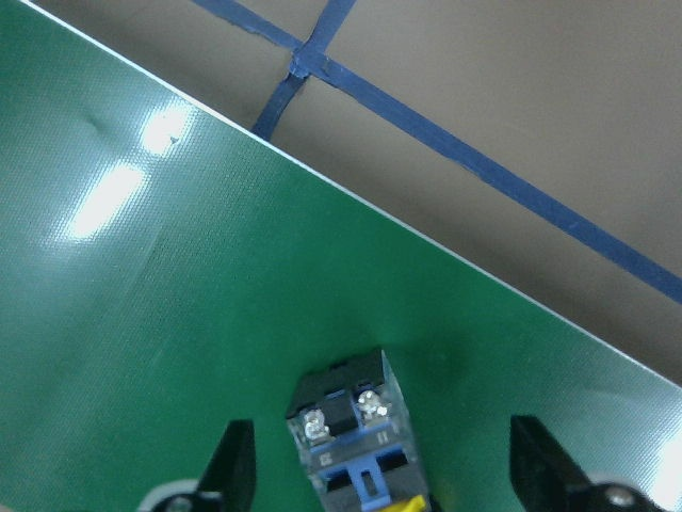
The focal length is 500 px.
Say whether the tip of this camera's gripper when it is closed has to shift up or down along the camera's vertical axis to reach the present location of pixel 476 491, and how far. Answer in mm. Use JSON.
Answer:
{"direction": "down", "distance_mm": 23}

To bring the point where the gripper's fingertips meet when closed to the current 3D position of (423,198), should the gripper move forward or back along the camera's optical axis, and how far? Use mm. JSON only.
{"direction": "forward", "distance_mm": 68}

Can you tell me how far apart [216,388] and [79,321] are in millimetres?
51

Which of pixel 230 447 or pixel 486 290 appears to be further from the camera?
pixel 486 290

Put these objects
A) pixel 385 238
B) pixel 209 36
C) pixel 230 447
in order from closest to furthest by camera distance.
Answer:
pixel 230 447 < pixel 385 238 < pixel 209 36

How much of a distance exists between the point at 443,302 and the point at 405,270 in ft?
0.054

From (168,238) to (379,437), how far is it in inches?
3.60

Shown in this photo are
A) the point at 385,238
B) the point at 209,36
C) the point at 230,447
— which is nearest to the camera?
the point at 230,447

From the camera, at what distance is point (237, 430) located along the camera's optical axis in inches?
5.55

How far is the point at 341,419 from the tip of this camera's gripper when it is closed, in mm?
19

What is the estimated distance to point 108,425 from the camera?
0.547 feet

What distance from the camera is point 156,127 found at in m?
0.158

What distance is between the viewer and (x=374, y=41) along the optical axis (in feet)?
0.727

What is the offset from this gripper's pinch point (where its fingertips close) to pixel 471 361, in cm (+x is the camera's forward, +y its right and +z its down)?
(0.5, 3.1, -2.3)

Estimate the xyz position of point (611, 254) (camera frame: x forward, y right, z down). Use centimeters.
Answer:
(23.0, 12.5, -0.1)

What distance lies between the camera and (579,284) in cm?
23.2

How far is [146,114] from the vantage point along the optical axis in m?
0.157

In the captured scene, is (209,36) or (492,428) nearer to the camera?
(492,428)

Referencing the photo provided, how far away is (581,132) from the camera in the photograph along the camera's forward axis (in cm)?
22.5

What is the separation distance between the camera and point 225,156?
159 millimetres

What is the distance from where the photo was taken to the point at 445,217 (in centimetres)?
22.9

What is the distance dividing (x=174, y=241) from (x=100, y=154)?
36 mm

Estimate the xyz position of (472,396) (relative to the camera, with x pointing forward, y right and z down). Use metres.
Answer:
(0.166, 0.043, 0.047)

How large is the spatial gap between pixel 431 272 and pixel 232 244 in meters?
0.065

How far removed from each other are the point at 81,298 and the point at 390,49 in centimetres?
16.2

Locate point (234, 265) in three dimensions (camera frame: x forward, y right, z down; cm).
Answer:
(16.3, -3.5, 0.3)
